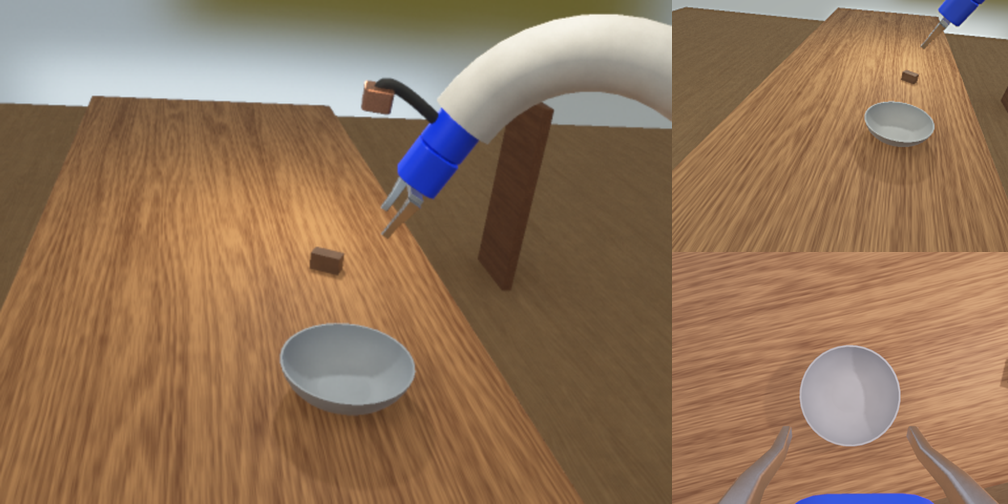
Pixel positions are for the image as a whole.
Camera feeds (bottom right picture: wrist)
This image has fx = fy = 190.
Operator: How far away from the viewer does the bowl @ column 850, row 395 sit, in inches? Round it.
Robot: about 15 inches
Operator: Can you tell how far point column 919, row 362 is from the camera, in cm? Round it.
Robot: about 39 centimetres
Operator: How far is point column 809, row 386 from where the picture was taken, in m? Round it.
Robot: about 0.36 metres
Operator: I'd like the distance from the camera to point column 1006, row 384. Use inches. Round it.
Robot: about 15 inches
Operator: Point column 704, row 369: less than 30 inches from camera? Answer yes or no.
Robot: yes
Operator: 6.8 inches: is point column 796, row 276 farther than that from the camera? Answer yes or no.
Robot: yes
